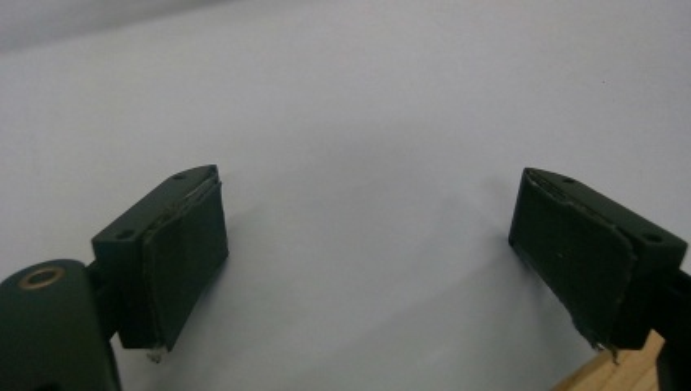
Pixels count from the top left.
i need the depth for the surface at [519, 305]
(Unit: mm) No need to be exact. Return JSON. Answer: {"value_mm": 94}
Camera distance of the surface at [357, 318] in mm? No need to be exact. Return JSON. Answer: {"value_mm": 91}
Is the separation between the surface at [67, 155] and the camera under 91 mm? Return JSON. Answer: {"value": false}
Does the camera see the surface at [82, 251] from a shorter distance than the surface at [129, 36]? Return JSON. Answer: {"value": true}
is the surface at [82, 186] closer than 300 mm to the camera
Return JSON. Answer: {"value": true}
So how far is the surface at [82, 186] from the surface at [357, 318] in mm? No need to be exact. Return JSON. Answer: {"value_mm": 96}
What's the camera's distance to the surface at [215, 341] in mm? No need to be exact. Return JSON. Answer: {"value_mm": 87}
